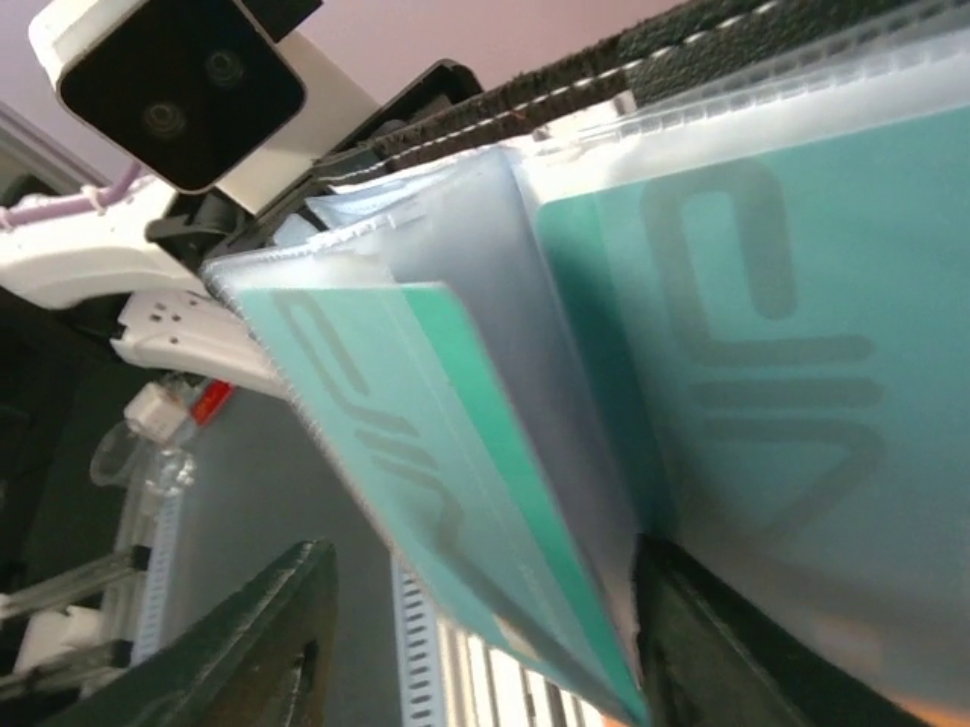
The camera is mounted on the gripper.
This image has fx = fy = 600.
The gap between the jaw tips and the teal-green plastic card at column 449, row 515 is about 1.1 cm.
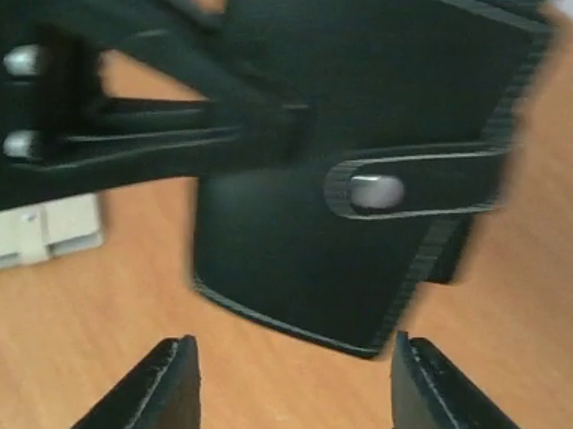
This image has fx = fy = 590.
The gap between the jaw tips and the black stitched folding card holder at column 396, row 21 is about 7.7 cm.
